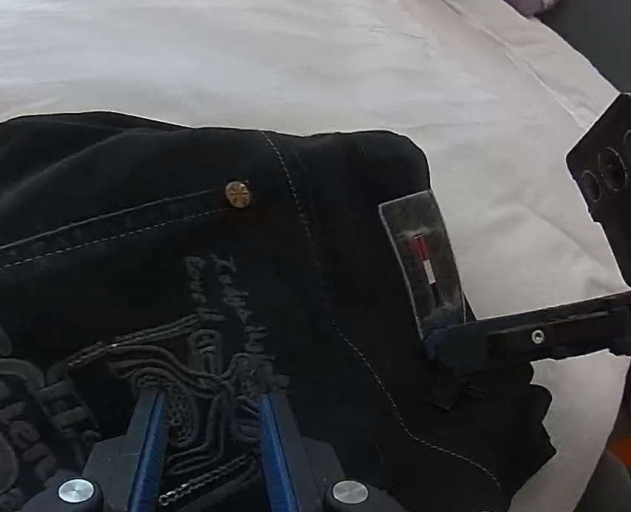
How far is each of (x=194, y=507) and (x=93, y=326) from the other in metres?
0.062

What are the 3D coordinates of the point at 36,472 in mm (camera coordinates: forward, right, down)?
(101, -76, 61)

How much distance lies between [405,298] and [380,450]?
0.201ft

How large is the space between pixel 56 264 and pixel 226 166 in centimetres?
7.2

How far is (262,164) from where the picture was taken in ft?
0.565

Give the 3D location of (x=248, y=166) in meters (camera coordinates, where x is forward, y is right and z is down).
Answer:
(0.170, -0.024, -0.034)

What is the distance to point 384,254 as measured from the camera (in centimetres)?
18.5

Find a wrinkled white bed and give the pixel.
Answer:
[3, 55]

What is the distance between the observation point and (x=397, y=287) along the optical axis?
0.601 ft

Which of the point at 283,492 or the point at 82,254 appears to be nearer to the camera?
the point at 283,492

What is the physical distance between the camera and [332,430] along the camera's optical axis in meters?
0.146

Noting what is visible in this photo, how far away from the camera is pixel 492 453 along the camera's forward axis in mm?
169

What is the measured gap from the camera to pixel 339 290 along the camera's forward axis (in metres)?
0.172

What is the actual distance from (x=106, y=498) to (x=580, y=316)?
0.535 feet

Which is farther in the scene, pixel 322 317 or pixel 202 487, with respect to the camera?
pixel 322 317

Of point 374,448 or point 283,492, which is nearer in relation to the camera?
point 283,492

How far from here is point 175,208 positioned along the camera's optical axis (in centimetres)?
15.2

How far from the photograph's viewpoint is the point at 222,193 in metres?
0.162
